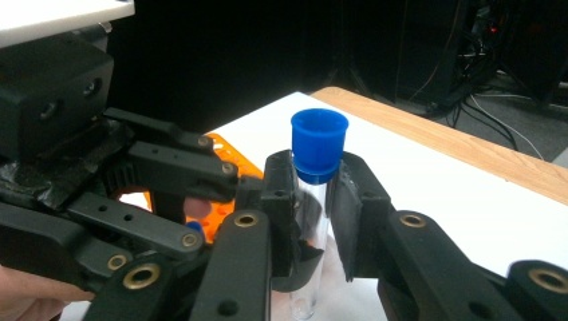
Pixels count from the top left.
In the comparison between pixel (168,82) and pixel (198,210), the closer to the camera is pixel (198,210).
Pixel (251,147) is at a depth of 19 in.
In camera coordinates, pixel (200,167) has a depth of 5 in.
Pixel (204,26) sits 40 in from the camera.
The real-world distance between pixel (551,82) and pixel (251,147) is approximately 59 in.
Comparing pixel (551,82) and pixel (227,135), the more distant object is pixel (551,82).
